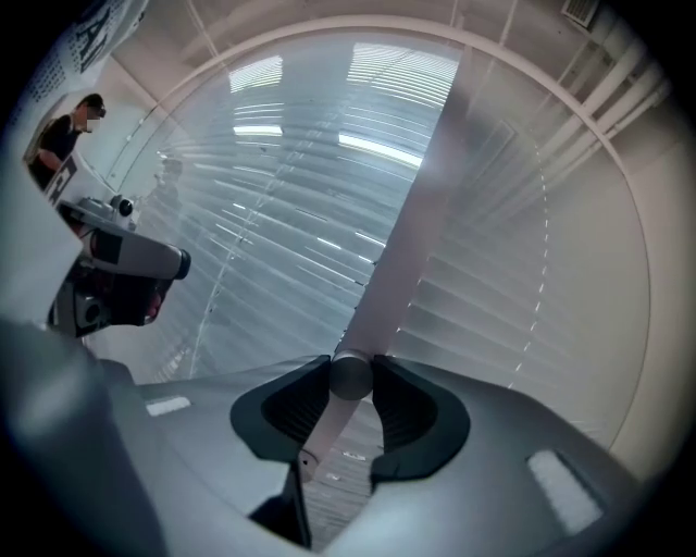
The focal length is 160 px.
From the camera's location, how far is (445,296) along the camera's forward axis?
0.459 feet

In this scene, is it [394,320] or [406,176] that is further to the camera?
[406,176]

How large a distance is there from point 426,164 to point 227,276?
9.10 inches

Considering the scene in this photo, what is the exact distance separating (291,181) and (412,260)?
16.1 centimetres

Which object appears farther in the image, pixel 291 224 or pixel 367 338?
pixel 291 224

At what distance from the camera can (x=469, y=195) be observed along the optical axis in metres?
0.147

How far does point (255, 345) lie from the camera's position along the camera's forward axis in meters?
0.157

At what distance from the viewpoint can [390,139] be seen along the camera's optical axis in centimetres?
16.7

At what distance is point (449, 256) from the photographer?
0.470 feet

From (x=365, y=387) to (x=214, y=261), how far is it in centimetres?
21.1

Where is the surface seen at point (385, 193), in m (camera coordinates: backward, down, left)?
(-0.161, -0.086, -0.039)

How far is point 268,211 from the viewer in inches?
6.62

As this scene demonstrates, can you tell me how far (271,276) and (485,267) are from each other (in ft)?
0.729

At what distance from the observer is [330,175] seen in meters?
0.167

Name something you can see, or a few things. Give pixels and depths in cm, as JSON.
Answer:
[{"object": "wand", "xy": [401, 240], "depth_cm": 11.1}]

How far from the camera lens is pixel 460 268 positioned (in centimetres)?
14.1

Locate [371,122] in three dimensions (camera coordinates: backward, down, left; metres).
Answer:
(-0.173, -0.204, -0.030)
